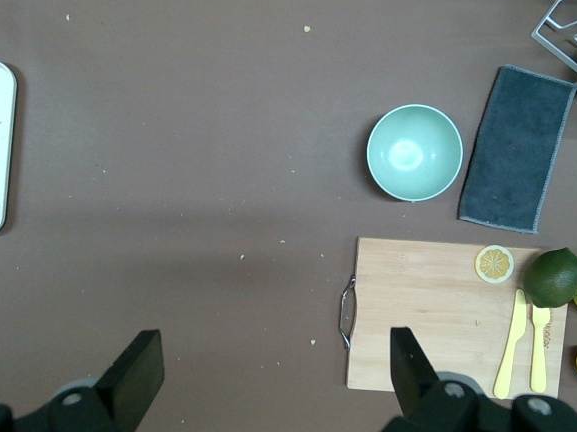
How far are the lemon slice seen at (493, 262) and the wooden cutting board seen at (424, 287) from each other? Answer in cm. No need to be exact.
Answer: 11 cm
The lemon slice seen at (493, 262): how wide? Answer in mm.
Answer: 57 mm
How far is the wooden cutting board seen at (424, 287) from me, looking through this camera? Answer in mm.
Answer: 578 mm
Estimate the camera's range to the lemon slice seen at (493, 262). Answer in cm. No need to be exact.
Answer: 57 cm
